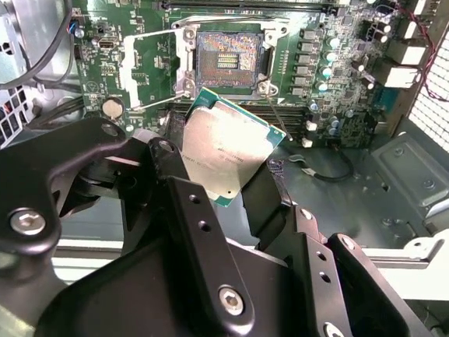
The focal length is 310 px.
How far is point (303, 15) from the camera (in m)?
0.262
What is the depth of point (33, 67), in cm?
22.8
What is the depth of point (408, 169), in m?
0.248
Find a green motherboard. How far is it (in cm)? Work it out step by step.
Pixel: (304, 54)
Edges: (78, 65), (418, 65)
Span in pixels = 418 − 78 = 340 px
True span ≈ 30.3 cm
Distance from the camera = focal length × true span / span in pixels = 310 × 30.3 / 340 = 27.6 cm
